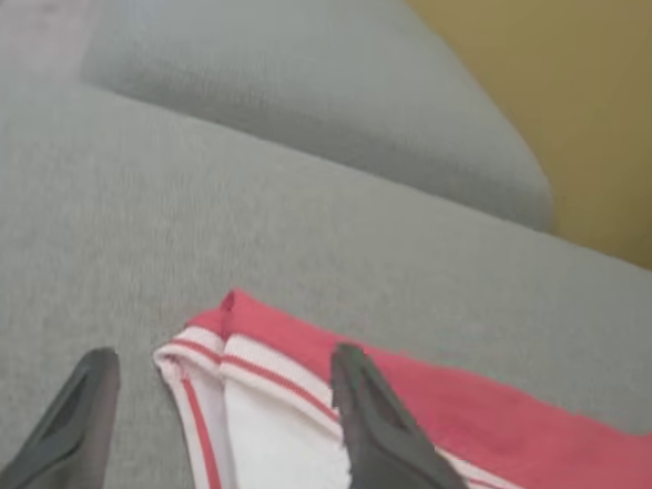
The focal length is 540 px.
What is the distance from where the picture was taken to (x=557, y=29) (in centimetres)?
88.6

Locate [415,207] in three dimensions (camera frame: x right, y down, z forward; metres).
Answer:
(0.057, -0.023, 0.381)

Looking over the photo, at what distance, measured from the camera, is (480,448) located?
0.641ft

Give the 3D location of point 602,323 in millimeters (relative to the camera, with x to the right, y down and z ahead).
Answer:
(165, 49, 356)

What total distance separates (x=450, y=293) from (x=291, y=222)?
9.2 centimetres

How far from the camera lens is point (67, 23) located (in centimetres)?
129.0

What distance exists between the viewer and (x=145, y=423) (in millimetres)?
158

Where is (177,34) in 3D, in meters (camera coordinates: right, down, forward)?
(-0.143, -0.203, 0.535)

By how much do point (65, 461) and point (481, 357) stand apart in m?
0.225

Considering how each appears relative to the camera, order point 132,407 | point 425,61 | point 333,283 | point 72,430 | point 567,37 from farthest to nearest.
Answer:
point 567,37
point 425,61
point 333,283
point 132,407
point 72,430

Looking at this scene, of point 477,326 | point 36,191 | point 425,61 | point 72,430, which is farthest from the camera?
point 425,61

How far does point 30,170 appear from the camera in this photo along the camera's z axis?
0.752ft

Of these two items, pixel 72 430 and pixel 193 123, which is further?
pixel 193 123

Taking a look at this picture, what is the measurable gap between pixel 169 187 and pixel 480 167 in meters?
0.459

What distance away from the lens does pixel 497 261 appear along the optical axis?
1.193 feet

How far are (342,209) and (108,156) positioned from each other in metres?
0.136

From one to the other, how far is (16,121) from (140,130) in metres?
0.068

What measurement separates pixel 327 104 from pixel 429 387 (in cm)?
42.0

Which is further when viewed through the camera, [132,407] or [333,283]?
[333,283]

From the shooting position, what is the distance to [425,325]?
26.6cm

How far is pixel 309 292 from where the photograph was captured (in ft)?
0.810

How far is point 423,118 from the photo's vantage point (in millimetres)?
638

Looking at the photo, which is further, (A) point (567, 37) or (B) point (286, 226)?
(A) point (567, 37)
